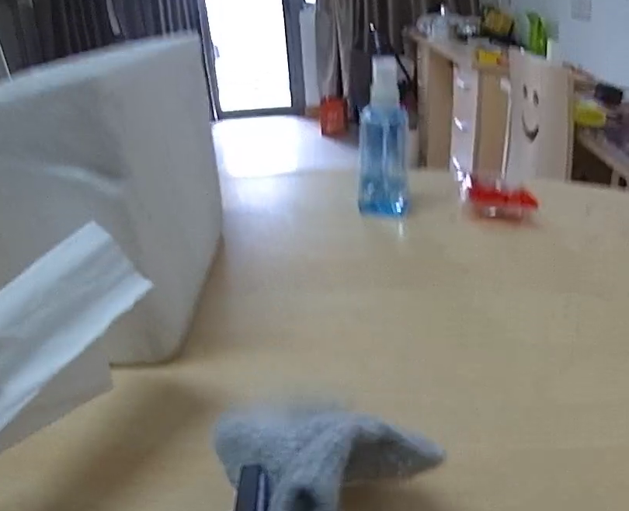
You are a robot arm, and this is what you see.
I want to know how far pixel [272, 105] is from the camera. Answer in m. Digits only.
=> 3.720
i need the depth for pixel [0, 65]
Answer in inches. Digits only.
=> 61.9
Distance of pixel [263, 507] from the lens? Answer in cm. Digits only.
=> 8.5
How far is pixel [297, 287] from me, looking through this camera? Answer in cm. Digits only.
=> 30.7
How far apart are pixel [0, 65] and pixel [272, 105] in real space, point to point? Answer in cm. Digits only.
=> 237.2
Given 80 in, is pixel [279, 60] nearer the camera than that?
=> No
